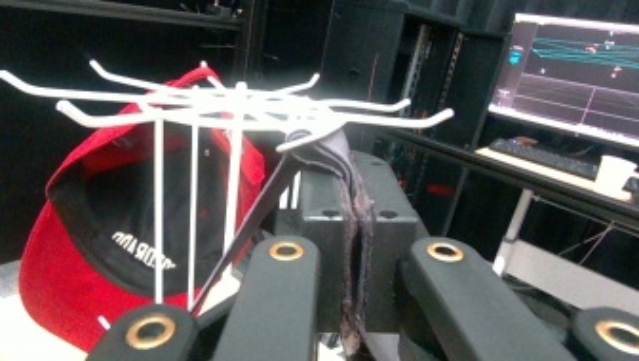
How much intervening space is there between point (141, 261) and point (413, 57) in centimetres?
184.9

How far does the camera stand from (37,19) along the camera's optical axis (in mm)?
1107

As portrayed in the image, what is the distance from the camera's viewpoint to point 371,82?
165.8cm

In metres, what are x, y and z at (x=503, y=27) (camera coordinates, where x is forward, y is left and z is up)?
(1.861, -0.819, 0.686)

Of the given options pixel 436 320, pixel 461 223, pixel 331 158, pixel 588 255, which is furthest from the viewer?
pixel 461 223

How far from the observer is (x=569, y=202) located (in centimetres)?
95.5

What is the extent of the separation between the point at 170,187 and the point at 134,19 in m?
1.14

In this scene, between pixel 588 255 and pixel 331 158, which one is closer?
pixel 331 158

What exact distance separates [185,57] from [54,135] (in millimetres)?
520

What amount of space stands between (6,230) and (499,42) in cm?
196.1

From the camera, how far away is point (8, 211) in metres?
1.29

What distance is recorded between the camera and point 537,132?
1556 millimetres

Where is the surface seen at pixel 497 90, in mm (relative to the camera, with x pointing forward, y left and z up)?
(1507, -639, 327)

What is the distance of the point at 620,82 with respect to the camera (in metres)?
1.30

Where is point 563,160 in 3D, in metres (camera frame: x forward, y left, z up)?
(1.317, -0.759, 0.063)

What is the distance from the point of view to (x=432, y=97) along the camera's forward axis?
2047mm

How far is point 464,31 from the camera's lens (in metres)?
1.85

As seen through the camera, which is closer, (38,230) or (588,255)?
(38,230)

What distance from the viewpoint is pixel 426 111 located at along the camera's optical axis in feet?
6.80

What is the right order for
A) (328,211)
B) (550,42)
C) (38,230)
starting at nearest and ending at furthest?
(328,211)
(38,230)
(550,42)

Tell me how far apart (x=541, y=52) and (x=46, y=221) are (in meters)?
1.52

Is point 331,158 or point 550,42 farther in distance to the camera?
point 550,42

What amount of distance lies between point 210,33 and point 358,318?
1.61m
